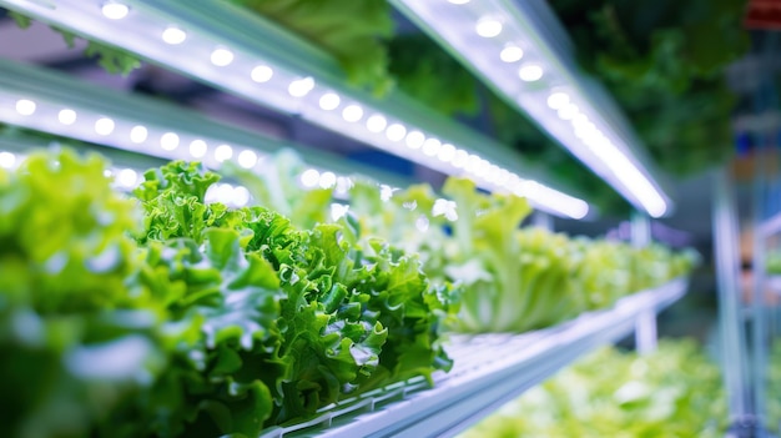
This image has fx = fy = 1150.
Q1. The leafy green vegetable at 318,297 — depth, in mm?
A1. 761 mm.

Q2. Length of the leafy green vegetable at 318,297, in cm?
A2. around 23.0 cm

